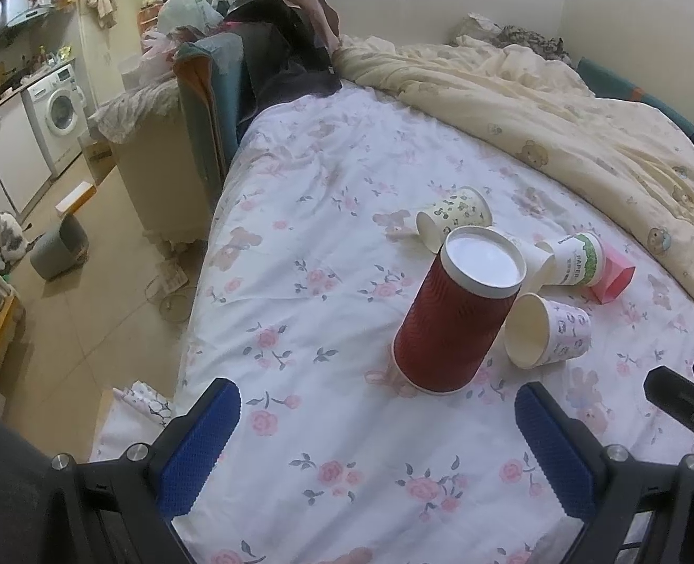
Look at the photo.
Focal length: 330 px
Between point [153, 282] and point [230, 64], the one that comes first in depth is point [230, 64].
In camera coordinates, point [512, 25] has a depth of 109 cm.
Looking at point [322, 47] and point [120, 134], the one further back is point [322, 47].
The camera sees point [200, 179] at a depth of 55 cm.
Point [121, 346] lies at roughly 81 cm from the camera.
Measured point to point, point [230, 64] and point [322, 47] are 70 cm apart.
